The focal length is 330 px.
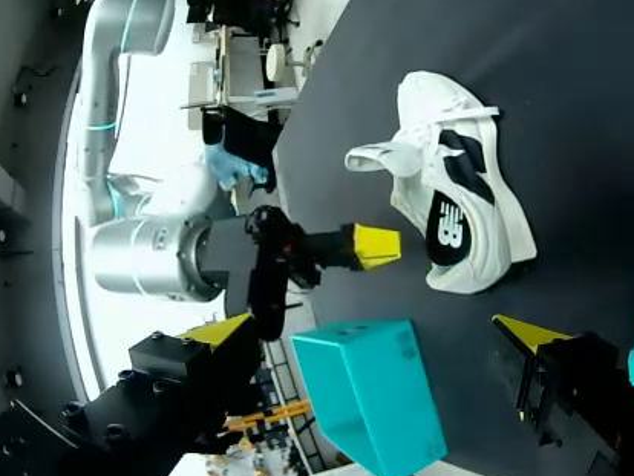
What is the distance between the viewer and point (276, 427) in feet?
8.45

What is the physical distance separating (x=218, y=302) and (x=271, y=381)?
3.022 ft

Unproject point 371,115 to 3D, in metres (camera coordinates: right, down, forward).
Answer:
(0.096, -0.225, 0.560)

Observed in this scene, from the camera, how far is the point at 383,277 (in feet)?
2.02

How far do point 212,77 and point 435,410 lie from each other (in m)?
4.14

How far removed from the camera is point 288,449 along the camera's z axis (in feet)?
8.44

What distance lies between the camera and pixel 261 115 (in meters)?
3.46

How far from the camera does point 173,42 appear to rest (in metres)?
3.49

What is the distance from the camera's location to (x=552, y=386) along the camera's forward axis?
50 millimetres

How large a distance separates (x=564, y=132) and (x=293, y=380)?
3.39m

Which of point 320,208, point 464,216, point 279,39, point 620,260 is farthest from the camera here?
point 279,39

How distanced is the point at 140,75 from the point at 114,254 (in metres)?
4.06

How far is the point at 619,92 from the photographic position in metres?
0.17

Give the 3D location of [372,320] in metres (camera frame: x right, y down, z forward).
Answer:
(0.117, 0.183, 0.687)

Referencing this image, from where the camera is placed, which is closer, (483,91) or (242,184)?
(483,91)

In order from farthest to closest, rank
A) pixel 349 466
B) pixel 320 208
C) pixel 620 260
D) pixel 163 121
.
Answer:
pixel 163 121, pixel 349 466, pixel 320 208, pixel 620 260

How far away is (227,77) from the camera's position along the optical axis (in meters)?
3.10

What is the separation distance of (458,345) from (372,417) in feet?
0.61

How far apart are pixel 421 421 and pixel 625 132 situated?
54.5 cm

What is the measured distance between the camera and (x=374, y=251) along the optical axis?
0.870ft

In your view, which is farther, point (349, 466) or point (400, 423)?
point (349, 466)

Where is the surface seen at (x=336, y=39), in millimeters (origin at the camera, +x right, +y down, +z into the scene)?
(29, -451, 639)

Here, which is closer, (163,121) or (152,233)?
(152,233)
